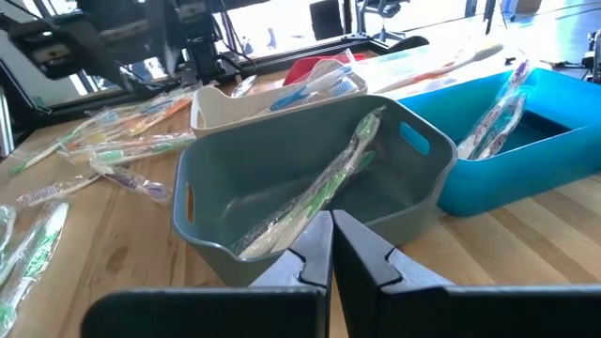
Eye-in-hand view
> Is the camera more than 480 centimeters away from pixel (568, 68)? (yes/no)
No.
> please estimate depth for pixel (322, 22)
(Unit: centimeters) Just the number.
318.8
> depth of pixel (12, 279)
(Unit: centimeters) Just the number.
27.4
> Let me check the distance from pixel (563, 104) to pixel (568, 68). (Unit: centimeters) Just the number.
287.4
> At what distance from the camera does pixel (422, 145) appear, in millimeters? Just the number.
255
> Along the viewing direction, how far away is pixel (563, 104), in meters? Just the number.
0.313
